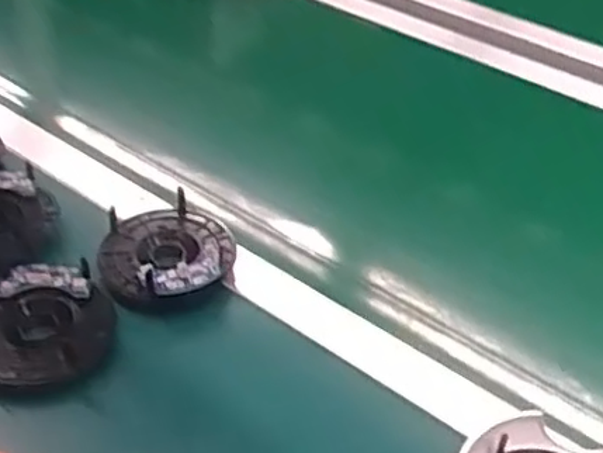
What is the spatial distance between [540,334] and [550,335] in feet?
0.042

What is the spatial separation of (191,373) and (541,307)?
561 mm

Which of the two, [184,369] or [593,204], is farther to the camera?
[593,204]

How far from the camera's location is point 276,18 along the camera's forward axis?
1.050 meters

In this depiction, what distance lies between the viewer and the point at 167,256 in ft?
2.104

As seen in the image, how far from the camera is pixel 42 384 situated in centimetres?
54.6

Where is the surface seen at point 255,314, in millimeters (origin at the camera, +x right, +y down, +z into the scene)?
(-33, 63, 601)

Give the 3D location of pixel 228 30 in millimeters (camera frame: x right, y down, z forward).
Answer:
(-95, -253, 1080)

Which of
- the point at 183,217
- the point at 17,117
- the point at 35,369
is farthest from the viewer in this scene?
the point at 17,117

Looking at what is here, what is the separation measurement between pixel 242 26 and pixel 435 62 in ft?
0.848

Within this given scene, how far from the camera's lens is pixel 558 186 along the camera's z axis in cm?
92.6

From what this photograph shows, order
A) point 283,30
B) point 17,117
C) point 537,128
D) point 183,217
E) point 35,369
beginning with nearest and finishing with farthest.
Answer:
point 35,369
point 183,217
point 17,117
point 537,128
point 283,30

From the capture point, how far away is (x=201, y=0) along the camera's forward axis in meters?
1.055

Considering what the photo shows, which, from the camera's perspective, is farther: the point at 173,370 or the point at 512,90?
the point at 512,90

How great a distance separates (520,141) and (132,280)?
49.9cm

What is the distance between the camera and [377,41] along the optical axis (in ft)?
3.334

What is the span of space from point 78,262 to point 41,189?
0.120 m

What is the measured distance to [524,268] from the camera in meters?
0.999

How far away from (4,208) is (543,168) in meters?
0.567

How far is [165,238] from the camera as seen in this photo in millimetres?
649

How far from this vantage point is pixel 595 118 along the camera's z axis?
872 mm

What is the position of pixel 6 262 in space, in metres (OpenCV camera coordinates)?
(-0.222, 0.027, 0.622)
